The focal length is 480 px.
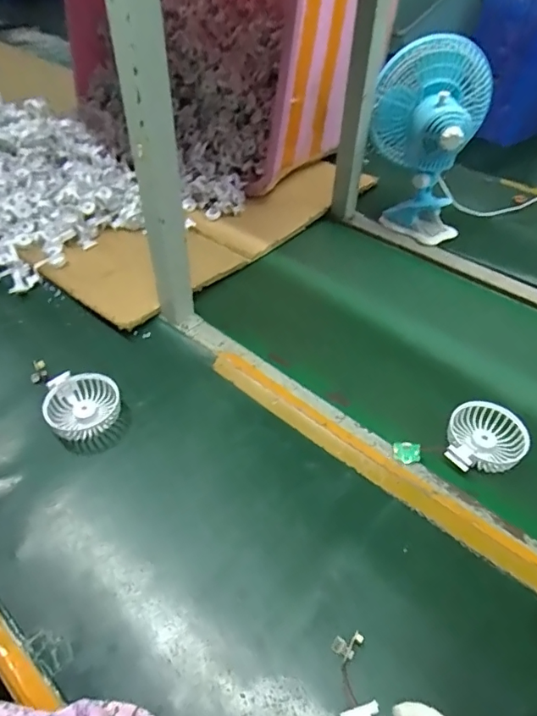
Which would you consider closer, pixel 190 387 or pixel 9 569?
pixel 9 569

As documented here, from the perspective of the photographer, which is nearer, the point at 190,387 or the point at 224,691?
the point at 224,691

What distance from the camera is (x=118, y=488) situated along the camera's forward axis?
552 millimetres

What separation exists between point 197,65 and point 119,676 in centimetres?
108.4

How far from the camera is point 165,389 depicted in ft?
2.12

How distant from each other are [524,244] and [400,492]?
62.5cm

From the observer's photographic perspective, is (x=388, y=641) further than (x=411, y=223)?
No

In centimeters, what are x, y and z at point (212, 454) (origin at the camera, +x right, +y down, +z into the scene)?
(-6.8, 11.7, 57.8)

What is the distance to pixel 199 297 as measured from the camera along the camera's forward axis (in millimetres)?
788

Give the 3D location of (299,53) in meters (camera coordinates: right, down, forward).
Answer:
(0.053, -0.526, 0.828)

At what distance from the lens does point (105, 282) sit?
79.7cm

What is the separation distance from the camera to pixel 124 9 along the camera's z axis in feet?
1.46

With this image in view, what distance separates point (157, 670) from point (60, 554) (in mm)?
154

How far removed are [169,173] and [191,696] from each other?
0.54 m

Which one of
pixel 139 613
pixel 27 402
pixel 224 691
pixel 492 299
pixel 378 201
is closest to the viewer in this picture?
pixel 224 691

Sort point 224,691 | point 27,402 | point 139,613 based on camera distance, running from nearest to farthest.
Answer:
point 224,691, point 139,613, point 27,402

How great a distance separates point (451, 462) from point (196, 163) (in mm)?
774

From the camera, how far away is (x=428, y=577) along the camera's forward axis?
475 millimetres

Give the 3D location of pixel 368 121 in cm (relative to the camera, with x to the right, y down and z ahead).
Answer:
(17.8, -41.9, 84.8)

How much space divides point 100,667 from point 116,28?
1.941 ft

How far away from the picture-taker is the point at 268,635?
0.44 m

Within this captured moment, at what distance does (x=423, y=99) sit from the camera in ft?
2.66

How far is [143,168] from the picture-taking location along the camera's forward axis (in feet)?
1.86
